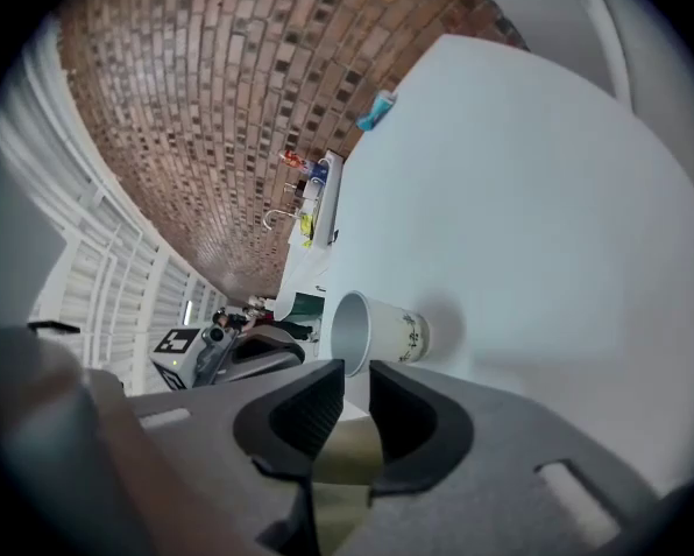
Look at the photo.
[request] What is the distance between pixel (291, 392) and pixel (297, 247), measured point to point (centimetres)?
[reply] 143 cm
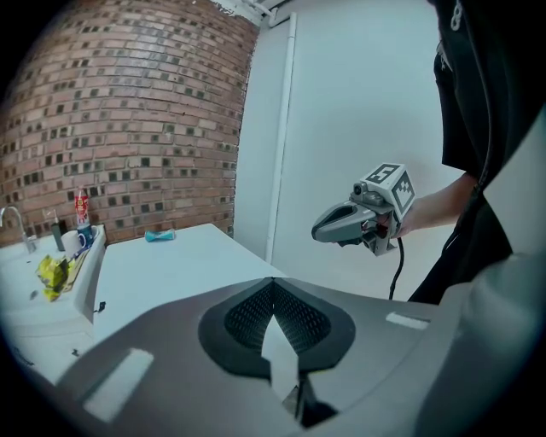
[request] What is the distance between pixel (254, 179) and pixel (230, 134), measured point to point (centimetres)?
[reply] 37 cm
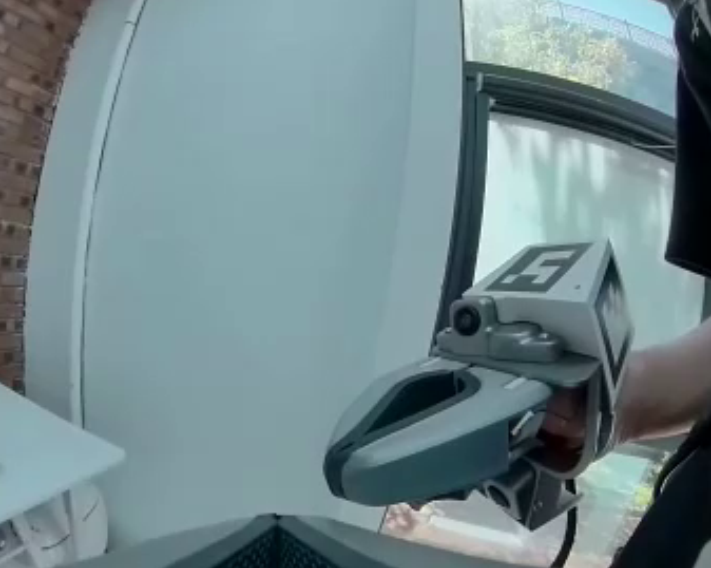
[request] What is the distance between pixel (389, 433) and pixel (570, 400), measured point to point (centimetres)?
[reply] 10 cm
